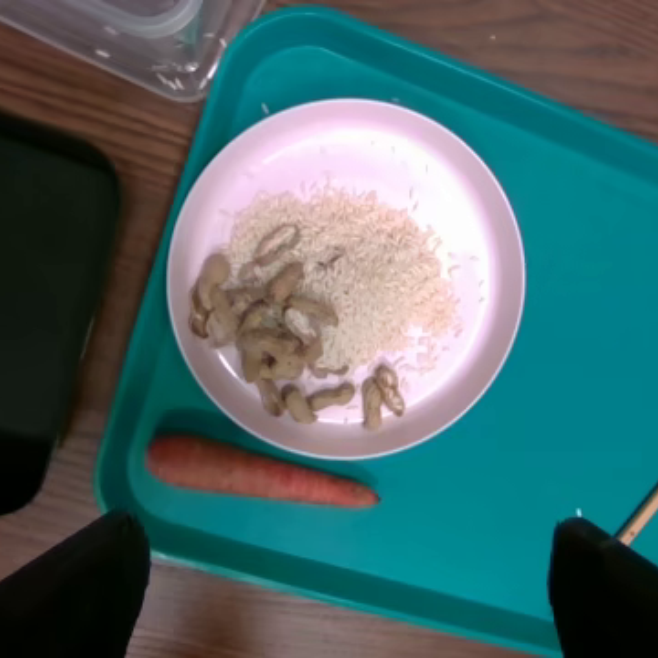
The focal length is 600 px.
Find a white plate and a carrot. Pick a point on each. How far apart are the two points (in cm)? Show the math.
White plate: at (355, 145), depth ≈ 31.0 cm
Carrot: at (192, 463), depth ≈ 30.6 cm
Gap across the image ≈ 18.5 cm
Depth gap = 31.0 − 30.6 = 0.4 cm
Total distance = √(gap across the image² + depth gap²) = √(18.5² + 0.4²) = 18.5 cm
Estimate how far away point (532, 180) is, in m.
0.33
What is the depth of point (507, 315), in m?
0.32
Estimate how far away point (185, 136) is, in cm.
30.7
